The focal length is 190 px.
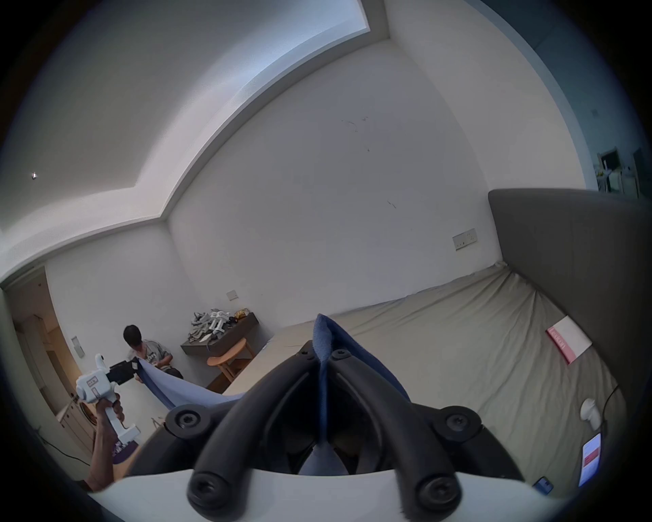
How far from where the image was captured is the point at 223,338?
4.884 feet

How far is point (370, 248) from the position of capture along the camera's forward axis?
130.6 centimetres

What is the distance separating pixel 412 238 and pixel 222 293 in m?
1.99

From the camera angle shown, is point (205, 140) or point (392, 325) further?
point (205, 140)

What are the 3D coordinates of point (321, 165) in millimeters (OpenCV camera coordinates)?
(-31, -667, 1240)

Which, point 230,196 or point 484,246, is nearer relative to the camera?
point 484,246

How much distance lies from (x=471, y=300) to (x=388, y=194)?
82.5cm

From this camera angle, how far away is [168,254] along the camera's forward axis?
6.572 feet

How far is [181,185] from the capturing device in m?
1.62

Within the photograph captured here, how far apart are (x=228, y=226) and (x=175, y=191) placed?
897 mm

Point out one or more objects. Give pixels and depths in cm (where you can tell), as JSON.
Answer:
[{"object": "bed", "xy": [459, 335], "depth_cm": 71.0}, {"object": "pink-edged booklet", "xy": [568, 338]}]

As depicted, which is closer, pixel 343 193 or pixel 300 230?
pixel 343 193

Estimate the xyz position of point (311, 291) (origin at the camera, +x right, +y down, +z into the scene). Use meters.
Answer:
(-0.123, 0.248, 1.568)

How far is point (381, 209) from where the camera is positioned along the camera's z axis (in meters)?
1.21

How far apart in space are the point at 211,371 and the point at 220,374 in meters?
0.14

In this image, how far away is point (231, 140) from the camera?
55.09 inches

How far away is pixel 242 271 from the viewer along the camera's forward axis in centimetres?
176.8

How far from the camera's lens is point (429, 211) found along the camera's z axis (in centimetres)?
110.2
